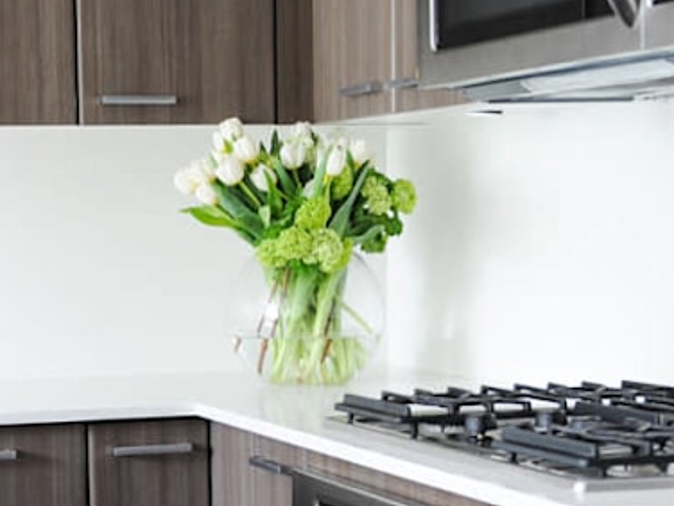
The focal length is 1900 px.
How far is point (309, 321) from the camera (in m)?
3.63
